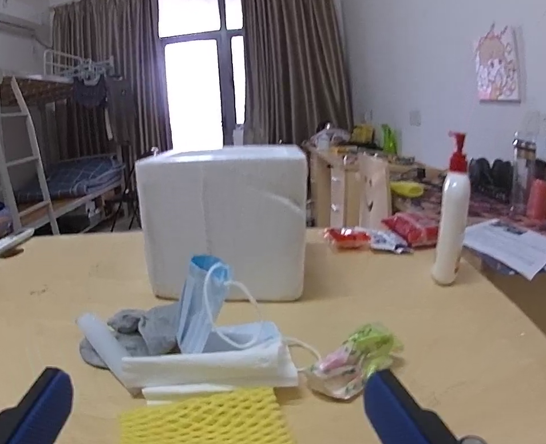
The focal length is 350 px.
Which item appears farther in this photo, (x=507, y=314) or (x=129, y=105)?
(x=129, y=105)

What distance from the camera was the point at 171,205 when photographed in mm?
352

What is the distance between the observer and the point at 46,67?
2.015 metres

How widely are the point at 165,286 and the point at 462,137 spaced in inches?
16.28

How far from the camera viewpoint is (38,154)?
1801 mm

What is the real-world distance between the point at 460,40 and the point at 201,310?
1.717m

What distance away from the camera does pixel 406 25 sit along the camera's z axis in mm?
1901

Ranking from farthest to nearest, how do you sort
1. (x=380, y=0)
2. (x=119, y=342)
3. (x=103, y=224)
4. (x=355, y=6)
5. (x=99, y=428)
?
1. (x=103, y=224)
2. (x=355, y=6)
3. (x=380, y=0)
4. (x=119, y=342)
5. (x=99, y=428)

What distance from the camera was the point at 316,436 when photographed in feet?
0.663

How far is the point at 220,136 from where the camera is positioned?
12.665ft

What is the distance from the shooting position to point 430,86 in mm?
1743

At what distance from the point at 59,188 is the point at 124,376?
125.42 inches

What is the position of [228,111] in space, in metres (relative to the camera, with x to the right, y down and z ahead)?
(-0.465, -1.237, 3.755)

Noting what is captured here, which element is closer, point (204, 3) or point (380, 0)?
point (380, 0)

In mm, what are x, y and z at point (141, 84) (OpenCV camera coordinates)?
(-1376, -1554, 3457)

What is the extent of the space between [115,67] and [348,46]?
8.259ft

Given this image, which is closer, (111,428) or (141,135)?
(111,428)

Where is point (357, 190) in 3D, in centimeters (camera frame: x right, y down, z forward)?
(42.5, -16.3, 172.8)

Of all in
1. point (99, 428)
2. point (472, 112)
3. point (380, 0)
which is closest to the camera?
point (99, 428)

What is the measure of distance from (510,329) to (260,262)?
302 mm

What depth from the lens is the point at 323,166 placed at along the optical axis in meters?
2.585

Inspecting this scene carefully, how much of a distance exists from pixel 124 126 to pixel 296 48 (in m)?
1.987

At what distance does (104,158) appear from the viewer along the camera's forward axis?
3418mm
